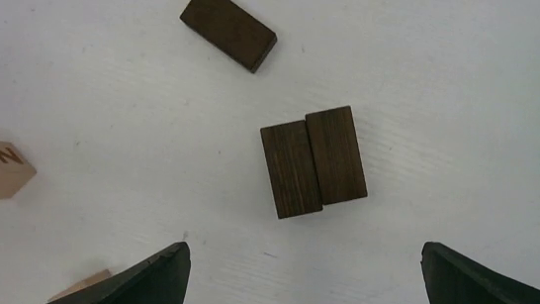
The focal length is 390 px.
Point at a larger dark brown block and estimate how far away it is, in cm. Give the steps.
Position in the image: (286, 141)
Edge pixels: (282, 125), (300, 214)
Size in pixels = √((300 − 282)² + (214 − 125)²) = 91 px
True size ≈ 5.7 cm
Distance from the camera = focal length × true size ÷ size in pixels = 390 × 5.7 ÷ 91 = 24.4 cm
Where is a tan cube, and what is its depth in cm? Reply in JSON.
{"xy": [11, 170], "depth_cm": 25.7}
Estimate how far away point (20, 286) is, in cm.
28.7
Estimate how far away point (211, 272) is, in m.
0.281
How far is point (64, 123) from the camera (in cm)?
27.9
